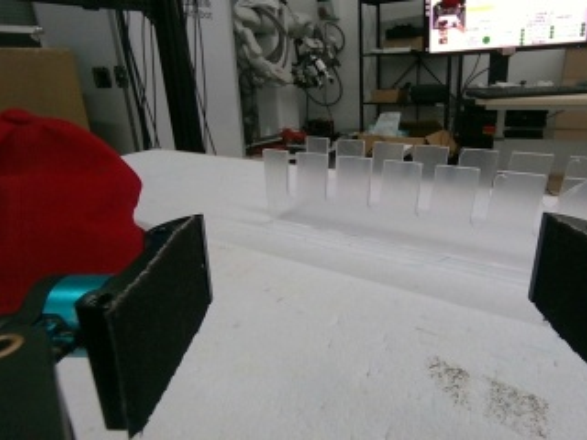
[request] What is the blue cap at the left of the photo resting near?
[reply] The cap is red, not blue; it's by the left gripper finger.
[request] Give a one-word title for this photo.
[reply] Workshop
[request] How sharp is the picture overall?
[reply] Slightly soft and grainy
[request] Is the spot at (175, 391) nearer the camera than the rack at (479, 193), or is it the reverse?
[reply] The spot at (175, 391)
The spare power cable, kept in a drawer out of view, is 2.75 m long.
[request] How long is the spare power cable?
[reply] The spare power cable is 2.75 m long.
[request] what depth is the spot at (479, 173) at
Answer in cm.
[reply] About 25.6 cm
